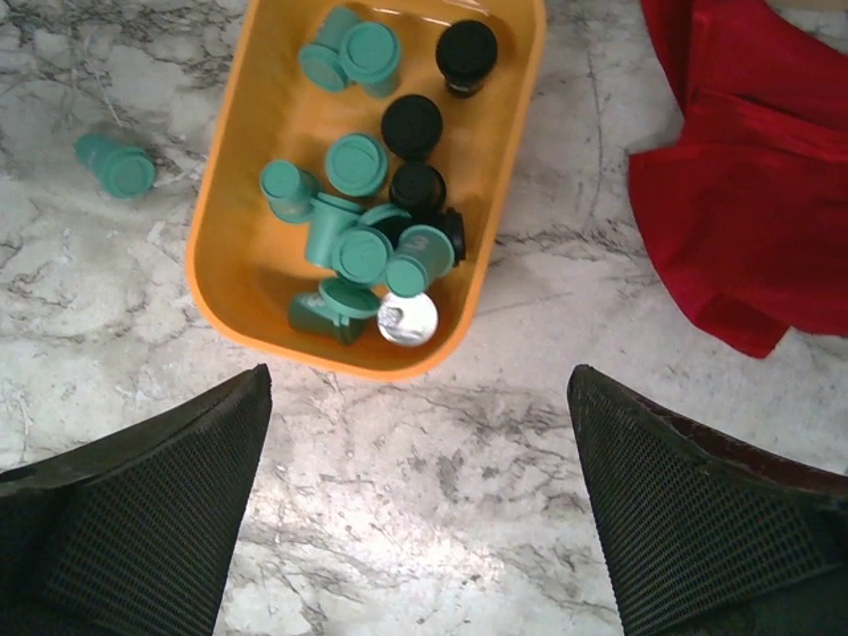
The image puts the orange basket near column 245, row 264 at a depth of 33.8cm.
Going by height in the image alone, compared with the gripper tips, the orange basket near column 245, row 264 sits higher.
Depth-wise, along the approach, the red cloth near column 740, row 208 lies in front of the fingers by 16.0cm.
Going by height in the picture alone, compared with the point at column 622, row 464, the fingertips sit higher.
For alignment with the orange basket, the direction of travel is left.
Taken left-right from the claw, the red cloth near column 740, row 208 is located 18.7cm right.
